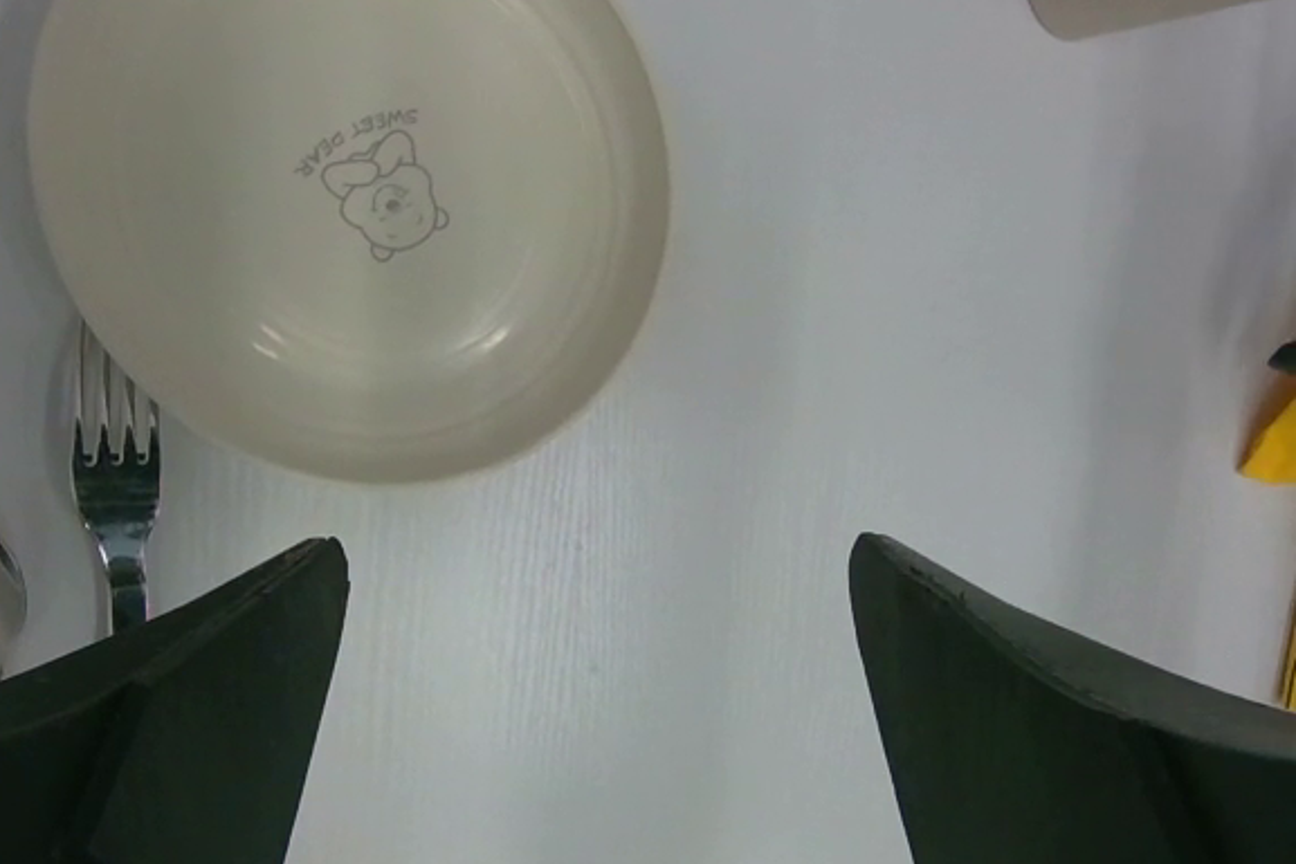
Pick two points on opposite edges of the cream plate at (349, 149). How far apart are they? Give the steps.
Physical size ≈ 20.0 cm
Opposite edges: (37, 192), (668, 192)
Apparent size = 668 - 37 = 631 px
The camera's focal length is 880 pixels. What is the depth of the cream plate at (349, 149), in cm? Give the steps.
Distance from the camera = focal length * physical size / apparent size = 880 * 20.0 / 631 = 27.9 cm
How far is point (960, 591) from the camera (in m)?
0.113
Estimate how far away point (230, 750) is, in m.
0.104
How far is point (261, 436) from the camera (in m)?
0.279
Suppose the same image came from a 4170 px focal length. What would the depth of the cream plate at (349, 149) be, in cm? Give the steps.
Distance from the camera = focal length * physical size / apparent size = 4170 * 20.0 / 631 = 132.2 cm
